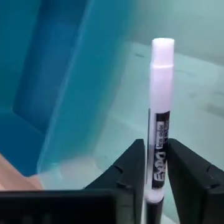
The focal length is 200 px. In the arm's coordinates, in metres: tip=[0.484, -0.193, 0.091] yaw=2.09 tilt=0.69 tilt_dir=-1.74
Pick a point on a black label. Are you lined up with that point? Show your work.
Black label: pixel (159, 148)
Spot straight below the gripper: (201, 138)
Offset right in the picture ≈ 0.009 m (measured parallel to the ground, though from here the point appears left of the landing spot)
Offset up in the picture ≈ 0.001 m
Picture right, in the arm's axes = (cos(yaw), sin(yaw)) = (cos(2.09), sin(2.09)) = (-0.496, 0.868)
Picture up, in the arm's axes = (-sin(yaw), cos(yaw)) = (-0.868, -0.496)
Move = offset right × picture right + offset up × picture up = 0.009 × (-0.496, 0.868) + 0.001 × (-0.868, -0.496) = (-0.005, 0.007) m
Goal = tip + move = (0.484, -0.193) + (-0.005, 0.007) = (0.479, -0.186) m
Length of the move = √((-0.005)² + 0.007²) = 0.009 m
Lined up (within 0.02 m)? 0.009 < 0.02, so yes
